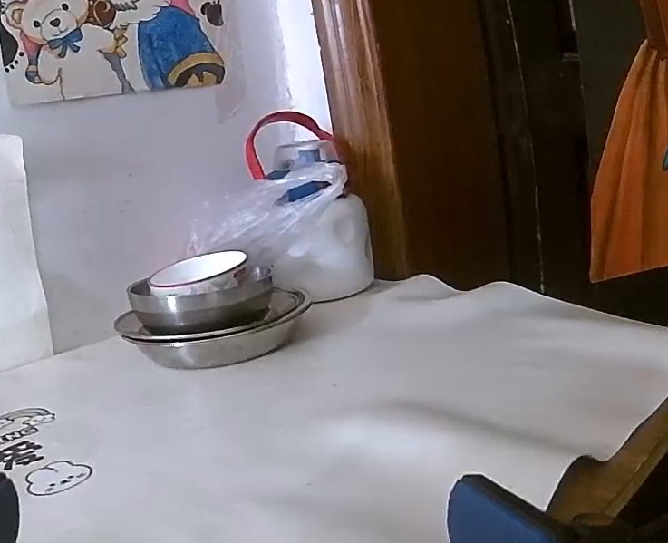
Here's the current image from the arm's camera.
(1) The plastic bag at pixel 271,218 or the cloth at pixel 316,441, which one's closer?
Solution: the cloth
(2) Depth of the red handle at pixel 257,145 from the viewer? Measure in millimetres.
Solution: 691 mm
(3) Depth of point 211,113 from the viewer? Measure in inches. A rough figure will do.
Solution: 28 in
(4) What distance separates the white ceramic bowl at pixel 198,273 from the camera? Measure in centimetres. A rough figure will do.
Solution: 58 cm
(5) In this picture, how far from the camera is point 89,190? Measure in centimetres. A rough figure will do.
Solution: 62 cm
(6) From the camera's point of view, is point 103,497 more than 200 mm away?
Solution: yes
